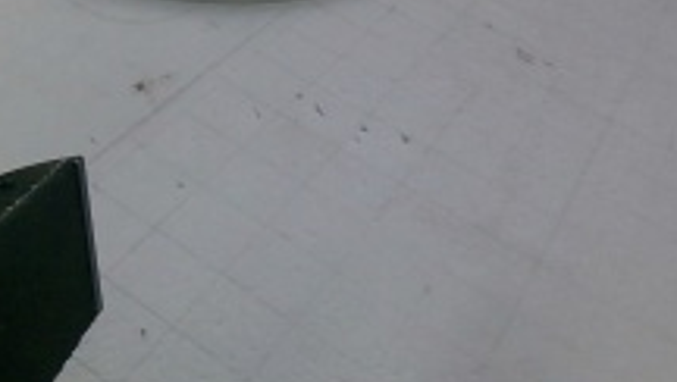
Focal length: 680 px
**Question:** Please determine how far apart the spot at pixel <86, 36> and the spot at pixel <152, 126> are. I need it in centimetres. No need to be exact.
**Answer:** 5 cm

**Question:** I need to know if the spot at pixel <152, 126> is closer than 30 cm to the camera.
**Answer:** yes

**Question:** Distance between the spot at pixel <126, 339> and the spot at pixel <7, 167> please
I need it in centimetres. No need to be exact.
**Answer:** 7 cm

**Question:** What's the camera depth reading for the spot at pixel <126, 339>? I need it in centimetres. No need to be exact.
**Answer:** 17 cm

